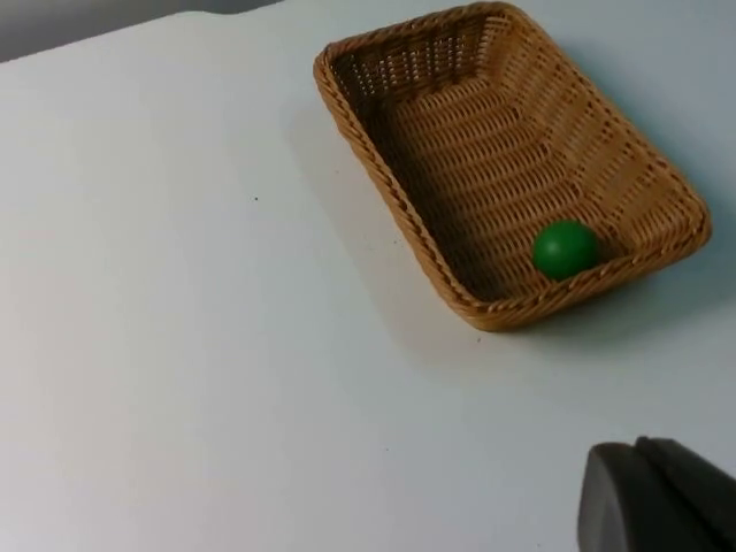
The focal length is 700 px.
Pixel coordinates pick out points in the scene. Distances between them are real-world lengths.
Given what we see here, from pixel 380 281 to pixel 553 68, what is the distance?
8.99 inches

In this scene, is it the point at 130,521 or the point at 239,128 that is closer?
the point at 130,521

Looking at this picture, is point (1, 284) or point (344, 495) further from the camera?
point (1, 284)

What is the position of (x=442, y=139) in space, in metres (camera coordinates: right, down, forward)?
(0.059, -0.127, 0.600)

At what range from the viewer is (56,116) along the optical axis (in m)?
0.630

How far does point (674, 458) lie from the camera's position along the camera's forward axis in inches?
4.33

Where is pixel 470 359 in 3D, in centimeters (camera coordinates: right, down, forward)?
(6.8, 4.9, 48.9)

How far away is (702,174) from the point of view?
0.583m

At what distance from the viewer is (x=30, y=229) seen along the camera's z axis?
556 millimetres

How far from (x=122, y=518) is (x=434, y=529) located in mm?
188

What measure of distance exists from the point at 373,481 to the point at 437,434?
52mm

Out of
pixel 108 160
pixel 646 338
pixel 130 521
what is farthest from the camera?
pixel 108 160

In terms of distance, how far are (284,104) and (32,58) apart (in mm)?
254

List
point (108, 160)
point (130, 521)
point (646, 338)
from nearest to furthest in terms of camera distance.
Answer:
point (130, 521) → point (646, 338) → point (108, 160)

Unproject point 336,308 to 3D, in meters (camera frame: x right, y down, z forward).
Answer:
(-0.026, 0.014, 0.513)

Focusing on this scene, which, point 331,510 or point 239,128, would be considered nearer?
point 331,510

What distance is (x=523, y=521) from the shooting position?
428 mm

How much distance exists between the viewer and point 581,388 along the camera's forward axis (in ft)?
1.562

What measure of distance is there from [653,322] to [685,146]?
186 millimetres

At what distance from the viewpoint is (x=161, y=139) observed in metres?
0.614

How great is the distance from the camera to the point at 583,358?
489 mm

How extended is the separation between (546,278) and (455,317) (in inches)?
2.90

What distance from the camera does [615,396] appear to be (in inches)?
18.62
